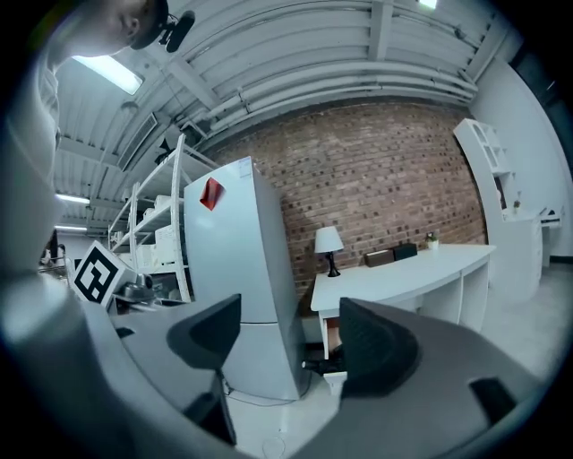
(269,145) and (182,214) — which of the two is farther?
(269,145)

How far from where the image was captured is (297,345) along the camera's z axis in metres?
0.769

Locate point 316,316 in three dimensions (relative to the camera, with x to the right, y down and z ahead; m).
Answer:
(0.253, 0.776, 1.075)

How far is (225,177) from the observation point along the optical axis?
2.171 ft

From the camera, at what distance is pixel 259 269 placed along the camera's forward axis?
584mm

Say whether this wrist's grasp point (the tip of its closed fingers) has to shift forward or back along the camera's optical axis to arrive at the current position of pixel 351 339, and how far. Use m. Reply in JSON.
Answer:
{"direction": "back", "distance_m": 0.043}

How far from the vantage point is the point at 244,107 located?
1135mm

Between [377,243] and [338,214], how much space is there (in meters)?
0.411

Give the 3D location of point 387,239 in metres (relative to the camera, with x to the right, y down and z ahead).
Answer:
(0.840, 0.089, 0.995)

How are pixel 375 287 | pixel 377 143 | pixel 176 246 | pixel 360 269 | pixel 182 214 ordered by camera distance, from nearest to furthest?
1. pixel 375 287
2. pixel 176 246
3. pixel 182 214
4. pixel 360 269
5. pixel 377 143

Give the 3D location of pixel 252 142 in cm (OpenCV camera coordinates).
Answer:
(-40.6, -99.4, 137.5)

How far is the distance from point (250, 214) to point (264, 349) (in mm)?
689

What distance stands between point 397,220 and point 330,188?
0.650 metres

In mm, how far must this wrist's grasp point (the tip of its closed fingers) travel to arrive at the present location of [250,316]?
624

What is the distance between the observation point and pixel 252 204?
2.020 ft

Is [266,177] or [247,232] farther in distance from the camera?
[266,177]

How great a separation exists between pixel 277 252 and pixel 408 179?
53.00 inches

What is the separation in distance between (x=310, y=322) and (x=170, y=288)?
5.563ft

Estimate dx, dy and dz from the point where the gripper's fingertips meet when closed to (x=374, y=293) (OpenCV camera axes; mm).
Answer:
(406, 244, 420)

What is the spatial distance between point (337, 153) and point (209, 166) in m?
1.235

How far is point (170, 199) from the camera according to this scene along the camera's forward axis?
0.708 m

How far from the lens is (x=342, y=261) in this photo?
1.068 metres

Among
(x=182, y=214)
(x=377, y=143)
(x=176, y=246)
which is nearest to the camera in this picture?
(x=176, y=246)

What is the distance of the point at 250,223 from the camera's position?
2.001ft

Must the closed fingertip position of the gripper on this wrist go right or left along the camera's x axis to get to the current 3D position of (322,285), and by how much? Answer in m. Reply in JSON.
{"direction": "right", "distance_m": 0.225}

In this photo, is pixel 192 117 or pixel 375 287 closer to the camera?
pixel 375 287

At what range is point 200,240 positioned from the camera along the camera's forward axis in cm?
67.1
